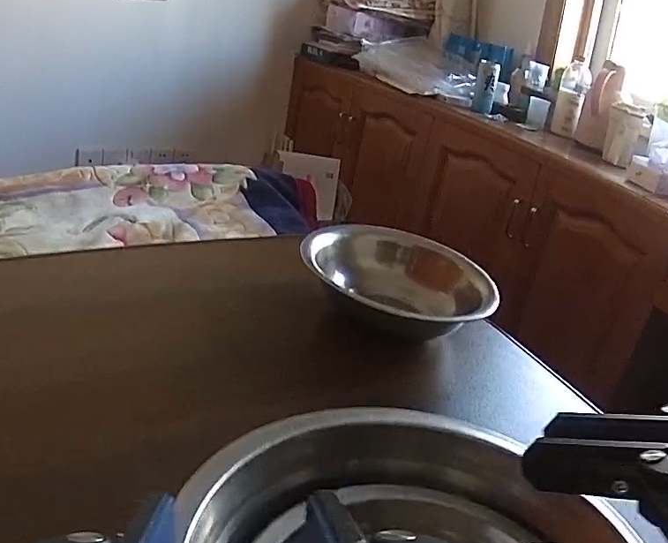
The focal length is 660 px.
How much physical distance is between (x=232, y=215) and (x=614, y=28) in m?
1.324

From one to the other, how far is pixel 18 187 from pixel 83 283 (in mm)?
953

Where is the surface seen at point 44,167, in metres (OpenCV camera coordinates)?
(-0.924, -0.359, 1.976)

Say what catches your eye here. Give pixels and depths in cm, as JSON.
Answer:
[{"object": "large bowl", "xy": [381, 441], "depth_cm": 22.2}]

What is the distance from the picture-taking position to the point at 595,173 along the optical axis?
52.23 inches

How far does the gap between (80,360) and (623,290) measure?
3.923ft

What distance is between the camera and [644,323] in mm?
1227

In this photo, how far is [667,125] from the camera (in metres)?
1.458

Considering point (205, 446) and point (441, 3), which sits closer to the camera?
point (205, 446)

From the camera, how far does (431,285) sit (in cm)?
47.5

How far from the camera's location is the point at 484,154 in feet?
5.230

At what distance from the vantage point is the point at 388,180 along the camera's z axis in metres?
1.916

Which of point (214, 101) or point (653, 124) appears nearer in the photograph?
point (653, 124)

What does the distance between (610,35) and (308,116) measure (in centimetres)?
105.8

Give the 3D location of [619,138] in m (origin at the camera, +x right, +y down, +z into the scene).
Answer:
(0.689, -0.332, 1.455)

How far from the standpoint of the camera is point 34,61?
1.815m

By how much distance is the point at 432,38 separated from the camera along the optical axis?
2.074 m

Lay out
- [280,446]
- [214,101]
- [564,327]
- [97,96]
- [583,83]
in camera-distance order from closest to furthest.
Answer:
1. [280,446]
2. [564,327]
3. [583,83]
4. [97,96]
5. [214,101]
